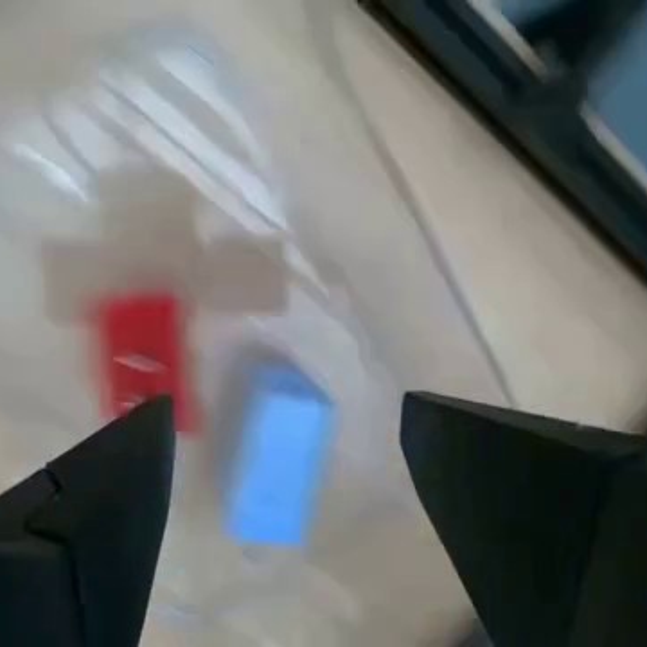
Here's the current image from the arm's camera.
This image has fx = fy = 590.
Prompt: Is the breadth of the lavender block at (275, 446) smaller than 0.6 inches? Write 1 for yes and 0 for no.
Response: 0

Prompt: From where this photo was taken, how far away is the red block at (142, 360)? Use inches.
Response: 7.2 inches.

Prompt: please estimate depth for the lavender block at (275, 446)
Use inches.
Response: 7.9 inches.

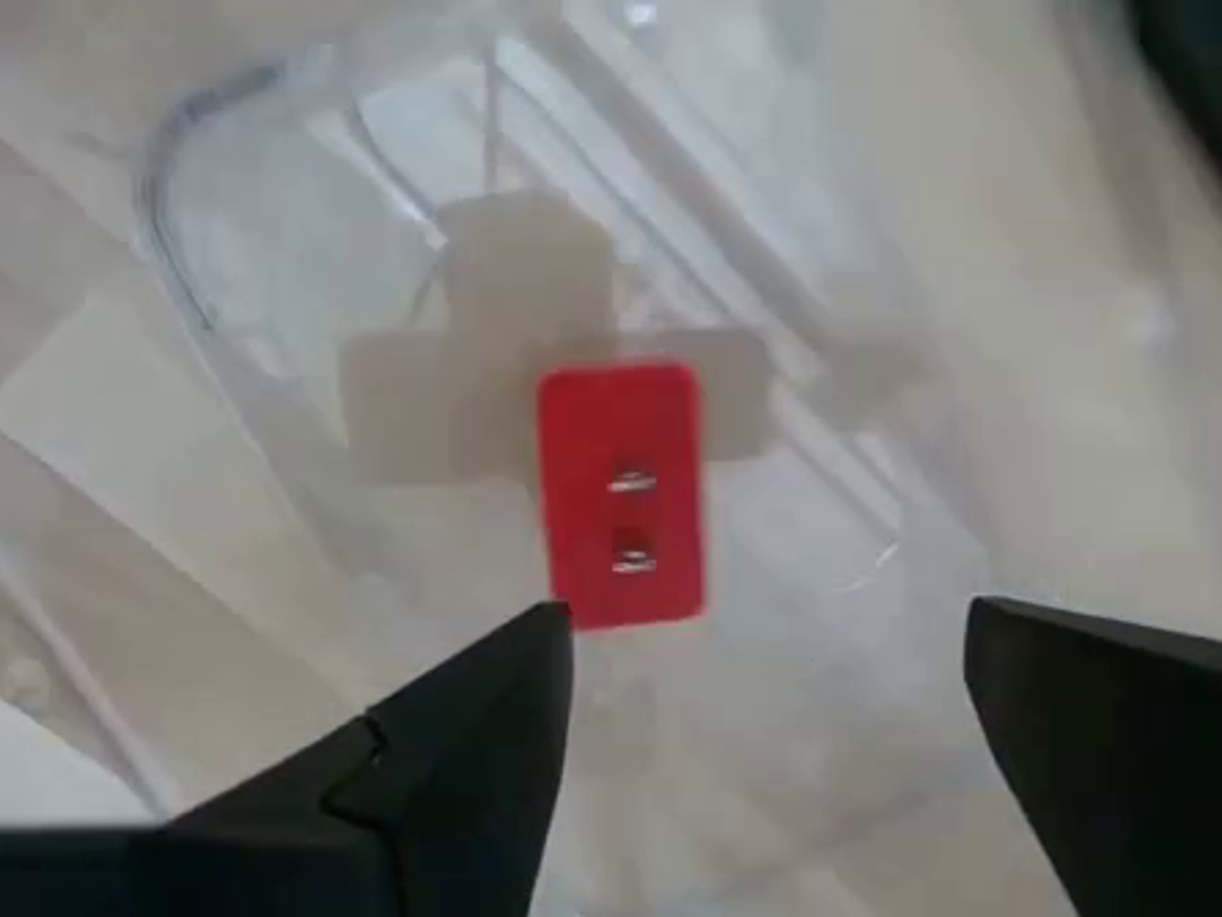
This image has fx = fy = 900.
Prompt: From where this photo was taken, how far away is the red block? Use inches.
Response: 6.0 inches.

